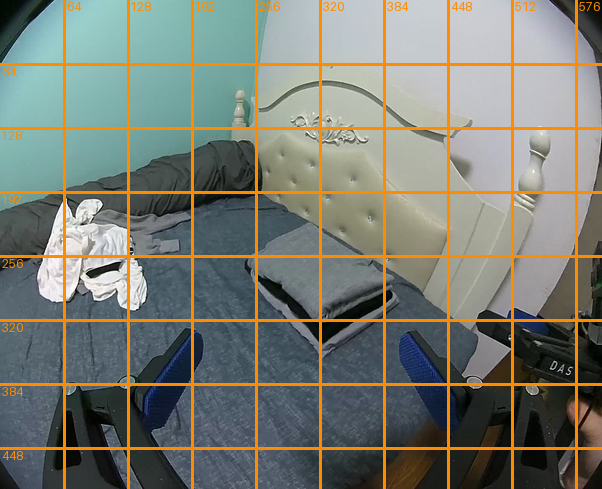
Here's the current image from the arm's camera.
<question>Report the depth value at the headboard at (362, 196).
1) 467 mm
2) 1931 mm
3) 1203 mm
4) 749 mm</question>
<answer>4</answer>
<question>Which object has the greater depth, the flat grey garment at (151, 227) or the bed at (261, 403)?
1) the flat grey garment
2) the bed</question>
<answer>1</answer>
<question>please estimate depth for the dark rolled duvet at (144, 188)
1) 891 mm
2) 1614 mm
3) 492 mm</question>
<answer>1</answer>
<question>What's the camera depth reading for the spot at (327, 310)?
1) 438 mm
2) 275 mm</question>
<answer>1</answer>
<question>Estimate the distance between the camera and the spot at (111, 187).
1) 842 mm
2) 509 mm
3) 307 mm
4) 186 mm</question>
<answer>1</answer>
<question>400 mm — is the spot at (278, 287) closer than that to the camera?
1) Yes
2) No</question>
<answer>2</answer>
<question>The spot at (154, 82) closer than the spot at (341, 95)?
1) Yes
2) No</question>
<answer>2</answer>
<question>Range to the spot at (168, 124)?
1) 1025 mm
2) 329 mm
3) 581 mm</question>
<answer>1</answer>
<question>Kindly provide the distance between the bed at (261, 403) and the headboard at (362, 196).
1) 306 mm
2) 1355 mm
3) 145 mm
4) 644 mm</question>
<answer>4</answer>
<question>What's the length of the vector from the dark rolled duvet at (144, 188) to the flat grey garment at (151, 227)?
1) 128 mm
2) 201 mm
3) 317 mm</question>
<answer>2</answer>
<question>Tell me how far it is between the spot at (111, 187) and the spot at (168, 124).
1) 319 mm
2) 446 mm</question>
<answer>2</answer>
